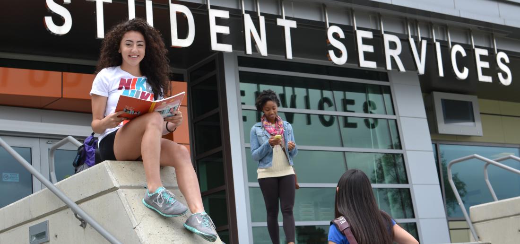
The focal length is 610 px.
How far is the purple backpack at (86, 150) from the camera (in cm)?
423.0
